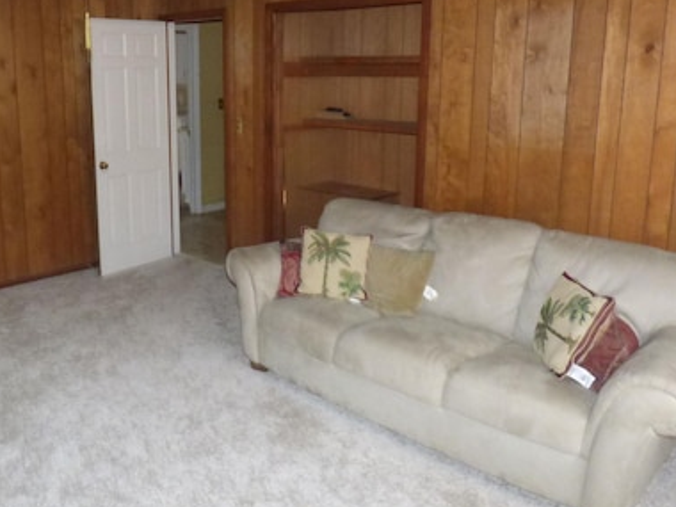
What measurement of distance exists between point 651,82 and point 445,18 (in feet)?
3.73

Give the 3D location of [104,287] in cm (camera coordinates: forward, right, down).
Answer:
(485, -174, 25)

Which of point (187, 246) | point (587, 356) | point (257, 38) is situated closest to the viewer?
point (587, 356)

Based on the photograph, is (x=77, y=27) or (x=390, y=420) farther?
(x=77, y=27)

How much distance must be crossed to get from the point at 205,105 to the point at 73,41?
2.13 meters

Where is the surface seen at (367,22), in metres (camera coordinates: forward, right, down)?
(4.90, 0.22, -1.71)

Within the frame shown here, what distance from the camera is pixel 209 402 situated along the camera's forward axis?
3.25m

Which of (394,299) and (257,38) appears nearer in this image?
(394,299)

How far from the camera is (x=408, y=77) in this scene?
15.0 feet

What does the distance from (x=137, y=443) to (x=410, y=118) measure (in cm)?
300

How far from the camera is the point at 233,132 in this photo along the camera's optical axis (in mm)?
4965

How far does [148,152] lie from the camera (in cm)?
527

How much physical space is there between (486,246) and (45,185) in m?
3.38

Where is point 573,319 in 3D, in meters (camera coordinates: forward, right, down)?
(2.77, 0.90, 0.25)

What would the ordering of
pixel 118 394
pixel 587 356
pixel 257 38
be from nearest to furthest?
pixel 587 356 → pixel 118 394 → pixel 257 38

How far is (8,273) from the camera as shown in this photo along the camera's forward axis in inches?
189

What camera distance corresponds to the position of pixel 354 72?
457cm

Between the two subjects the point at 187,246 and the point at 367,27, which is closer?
the point at 367,27

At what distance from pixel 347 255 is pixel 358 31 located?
2.24 m

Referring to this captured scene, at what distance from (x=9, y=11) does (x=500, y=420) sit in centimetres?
412

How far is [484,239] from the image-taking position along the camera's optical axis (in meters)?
3.33

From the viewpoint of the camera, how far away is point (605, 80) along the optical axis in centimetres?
340

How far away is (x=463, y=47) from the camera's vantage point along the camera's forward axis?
3.81 m
